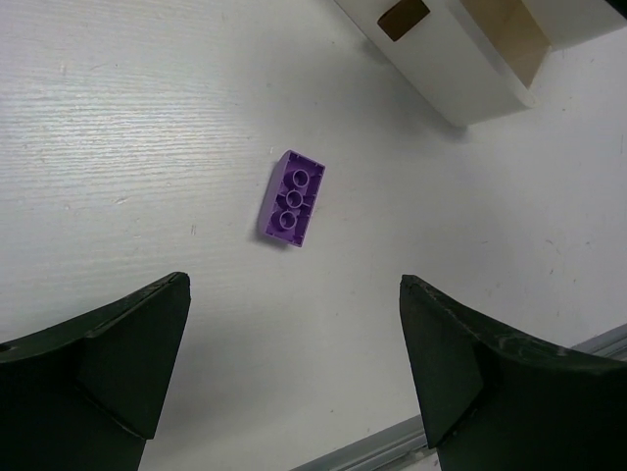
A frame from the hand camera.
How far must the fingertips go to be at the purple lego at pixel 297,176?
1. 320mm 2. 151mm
2. 151mm
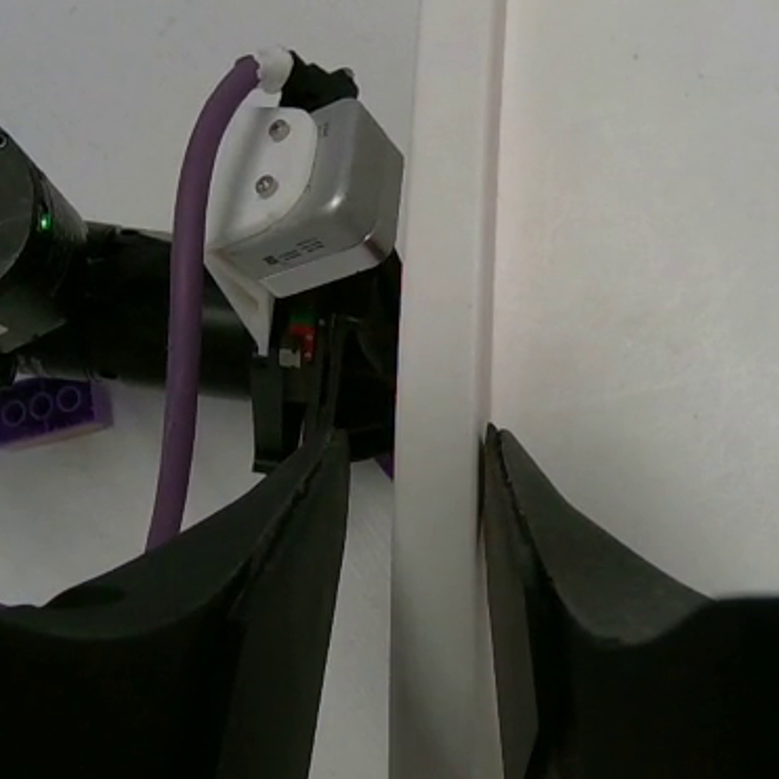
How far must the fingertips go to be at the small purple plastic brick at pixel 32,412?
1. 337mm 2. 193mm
1. 337mm
